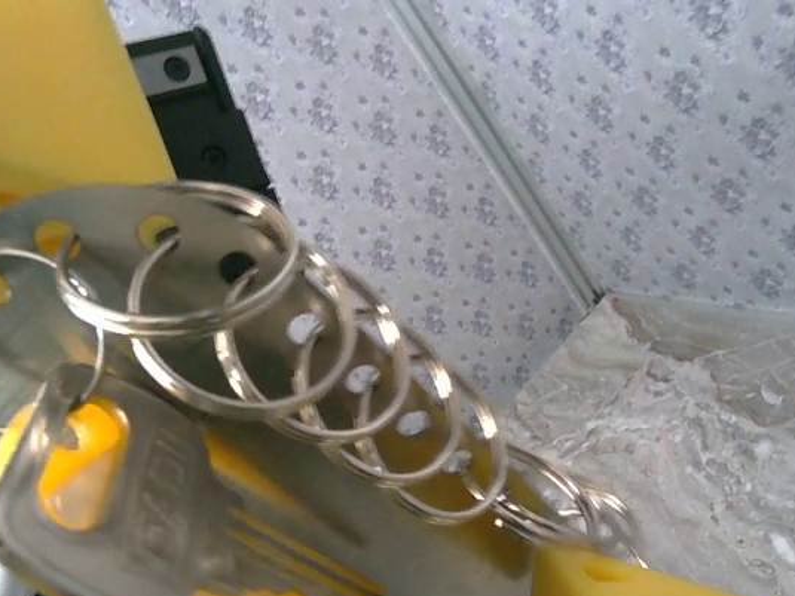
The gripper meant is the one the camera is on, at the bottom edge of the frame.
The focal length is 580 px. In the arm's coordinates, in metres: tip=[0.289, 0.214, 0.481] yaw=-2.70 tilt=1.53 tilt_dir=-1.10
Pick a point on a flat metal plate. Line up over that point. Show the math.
Flat metal plate: at (3, 245)
Where the gripper would land: (397, 577)
Offset right in the image ≈ -0.001 m
Offset up in the image ≈ -0.005 m (measured in the arm's xy plane; from this camera angle, the point appears above the landing spot)
Image right, in the arm's axes = (cos(yaw), sin(yaw)) = (cos(-2.70), sin(-2.70)) = (-0.904, -0.427)
Image up, in the arm's axes = (-sin(yaw), cos(yaw)) = (0.427, -0.904)
Move = offset right · image right + offset up · image up = -0.001 · (-0.904, -0.427) + (-0.005) · (0.427, -0.904) = (-0.001, 0.005) m
New position = tip + move = (0.289, 0.214) + (-0.001, 0.005) = (0.288, 0.219) m
Length of the move = √((-0.001)² + 0.005²) = 0.005 m
Lined up already (within 0.02 m)? 0.005 < 0.02, so yes
